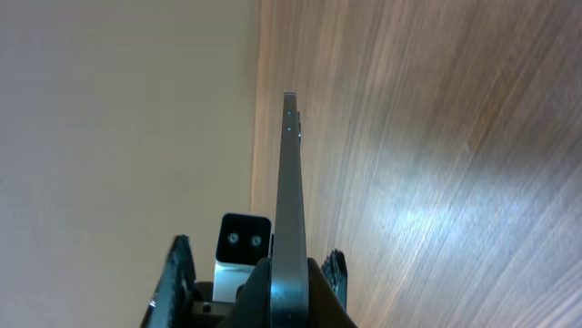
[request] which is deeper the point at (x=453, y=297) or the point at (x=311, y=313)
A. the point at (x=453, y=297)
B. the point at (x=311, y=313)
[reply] A
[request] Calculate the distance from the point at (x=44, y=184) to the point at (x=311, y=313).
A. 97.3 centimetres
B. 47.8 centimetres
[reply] B
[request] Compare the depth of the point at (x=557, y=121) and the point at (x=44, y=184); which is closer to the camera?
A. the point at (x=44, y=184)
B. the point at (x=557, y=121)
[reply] B
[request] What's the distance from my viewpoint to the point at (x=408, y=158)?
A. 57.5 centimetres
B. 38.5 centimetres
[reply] B
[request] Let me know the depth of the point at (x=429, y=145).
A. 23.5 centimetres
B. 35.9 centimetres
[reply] B
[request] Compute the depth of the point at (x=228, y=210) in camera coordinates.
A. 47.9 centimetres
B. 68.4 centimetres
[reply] B
